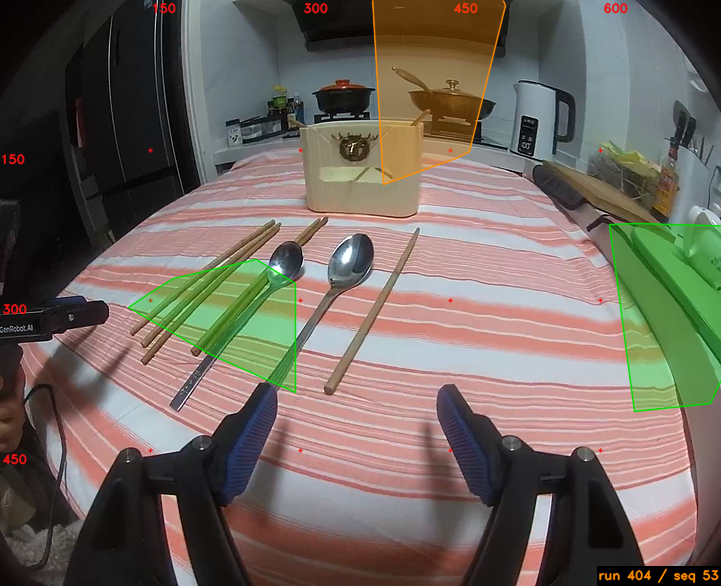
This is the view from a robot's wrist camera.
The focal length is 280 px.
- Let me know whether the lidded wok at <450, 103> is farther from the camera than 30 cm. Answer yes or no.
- Yes.
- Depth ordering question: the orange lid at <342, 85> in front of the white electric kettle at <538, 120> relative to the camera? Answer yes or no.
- No.
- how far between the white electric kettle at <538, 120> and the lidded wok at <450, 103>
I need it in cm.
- Approximately 31 cm.
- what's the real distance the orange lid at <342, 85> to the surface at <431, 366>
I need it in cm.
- Approximately 107 cm.
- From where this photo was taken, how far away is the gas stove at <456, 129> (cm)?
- Approximately 77 cm.
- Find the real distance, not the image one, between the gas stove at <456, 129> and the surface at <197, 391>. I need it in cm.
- Approximately 104 cm.
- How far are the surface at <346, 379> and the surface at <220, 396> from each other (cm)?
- Approximately 8 cm.
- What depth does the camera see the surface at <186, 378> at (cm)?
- Approximately 17 cm.
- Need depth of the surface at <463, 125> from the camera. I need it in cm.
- Approximately 76 cm.
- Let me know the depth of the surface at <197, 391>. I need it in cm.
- Approximately 16 cm.
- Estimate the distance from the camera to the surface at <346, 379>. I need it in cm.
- Approximately 17 cm.
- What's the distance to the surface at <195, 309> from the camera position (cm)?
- Approximately 23 cm.
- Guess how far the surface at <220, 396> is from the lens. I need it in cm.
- Approximately 16 cm.
